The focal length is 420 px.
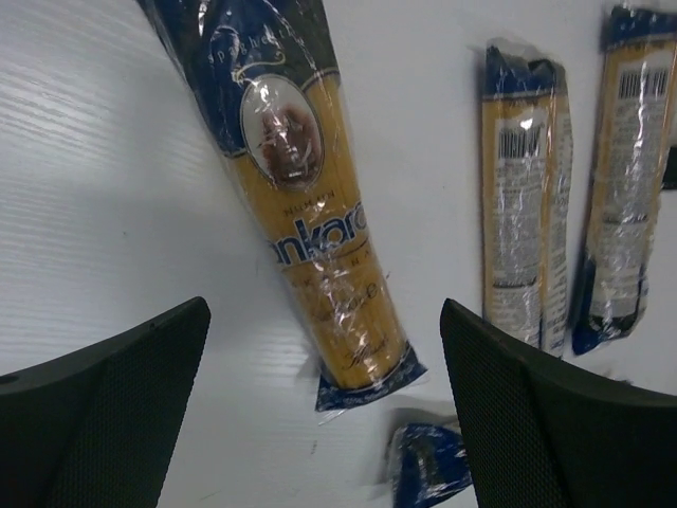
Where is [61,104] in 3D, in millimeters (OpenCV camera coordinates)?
(-127, -71, 189)

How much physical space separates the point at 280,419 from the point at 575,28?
0.354 m

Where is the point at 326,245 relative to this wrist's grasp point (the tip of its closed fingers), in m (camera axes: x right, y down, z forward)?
(-0.001, -0.024, 0.076)

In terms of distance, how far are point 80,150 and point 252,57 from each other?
9.4cm

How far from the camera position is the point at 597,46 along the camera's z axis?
0.316 meters

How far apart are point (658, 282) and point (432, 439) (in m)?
0.325

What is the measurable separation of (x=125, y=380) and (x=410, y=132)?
228 mm

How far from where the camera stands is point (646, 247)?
1.146ft

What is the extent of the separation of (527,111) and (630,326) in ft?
0.775

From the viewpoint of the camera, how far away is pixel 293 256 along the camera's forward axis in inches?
8.87

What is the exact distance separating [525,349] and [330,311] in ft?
0.496

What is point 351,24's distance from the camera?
23.4 cm

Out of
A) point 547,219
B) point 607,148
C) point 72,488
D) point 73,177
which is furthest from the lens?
point 607,148

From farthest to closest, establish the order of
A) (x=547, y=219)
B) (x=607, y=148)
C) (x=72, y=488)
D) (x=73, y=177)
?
(x=607, y=148), (x=547, y=219), (x=73, y=177), (x=72, y=488)

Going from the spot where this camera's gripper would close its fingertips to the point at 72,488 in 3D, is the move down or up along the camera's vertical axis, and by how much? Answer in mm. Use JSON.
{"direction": "down", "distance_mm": 26}

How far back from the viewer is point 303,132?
0.672 ft

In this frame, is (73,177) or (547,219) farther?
(547,219)

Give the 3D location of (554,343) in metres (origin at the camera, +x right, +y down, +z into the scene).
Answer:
(0.183, 0.072, 0.349)

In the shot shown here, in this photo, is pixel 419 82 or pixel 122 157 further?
pixel 419 82

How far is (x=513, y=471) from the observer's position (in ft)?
0.274

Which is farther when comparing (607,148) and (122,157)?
(607,148)

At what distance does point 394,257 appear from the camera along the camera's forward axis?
0.950 feet

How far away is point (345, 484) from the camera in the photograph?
32.7 centimetres

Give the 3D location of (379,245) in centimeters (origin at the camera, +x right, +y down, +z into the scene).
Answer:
(2.7, -0.9, 28.2)

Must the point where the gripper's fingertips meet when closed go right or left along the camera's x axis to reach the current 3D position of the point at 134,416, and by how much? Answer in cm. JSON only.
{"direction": "left", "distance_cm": 4.2}

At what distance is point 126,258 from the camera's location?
21.8cm

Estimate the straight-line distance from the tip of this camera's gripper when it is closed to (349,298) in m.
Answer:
0.092
